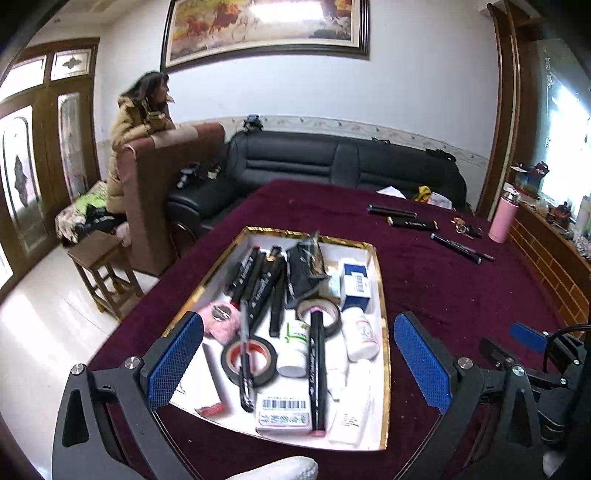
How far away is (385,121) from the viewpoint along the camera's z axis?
4.481 feet

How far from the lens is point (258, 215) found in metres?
0.504

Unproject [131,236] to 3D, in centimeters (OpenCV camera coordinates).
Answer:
(-101.2, -8.6, 111.9)

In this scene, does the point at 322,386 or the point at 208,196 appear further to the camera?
the point at 208,196

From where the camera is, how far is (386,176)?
1366mm

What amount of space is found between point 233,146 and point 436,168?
144.7 centimetres

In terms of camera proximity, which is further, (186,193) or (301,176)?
(301,176)

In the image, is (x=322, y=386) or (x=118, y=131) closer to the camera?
(x=322, y=386)

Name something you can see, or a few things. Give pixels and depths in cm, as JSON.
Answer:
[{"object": "gold-rimmed white box", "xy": [376, 280], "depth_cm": 28.8}]

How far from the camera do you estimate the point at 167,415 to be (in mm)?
151

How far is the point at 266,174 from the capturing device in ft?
4.794

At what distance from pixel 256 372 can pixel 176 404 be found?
90mm

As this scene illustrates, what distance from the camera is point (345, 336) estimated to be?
0.227 meters

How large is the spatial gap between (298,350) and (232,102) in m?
1.866

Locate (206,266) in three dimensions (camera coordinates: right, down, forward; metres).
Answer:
(-0.145, 0.027, 0.345)

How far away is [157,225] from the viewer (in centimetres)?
115.6

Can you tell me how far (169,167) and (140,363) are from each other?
4.413ft

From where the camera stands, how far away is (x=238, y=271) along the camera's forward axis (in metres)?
0.326
